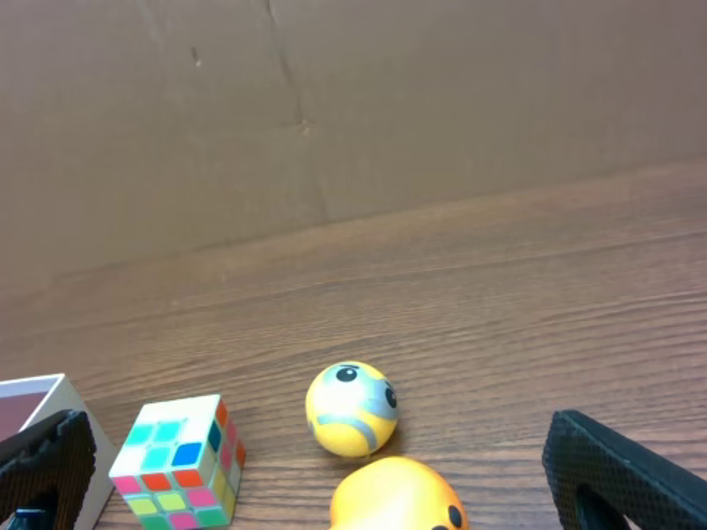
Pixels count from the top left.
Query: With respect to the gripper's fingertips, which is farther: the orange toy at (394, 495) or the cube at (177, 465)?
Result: the cube
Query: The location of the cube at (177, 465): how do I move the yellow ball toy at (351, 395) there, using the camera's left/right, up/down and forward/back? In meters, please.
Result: left by 0.097 m, then down by 0.035 m, then back by 0.017 m
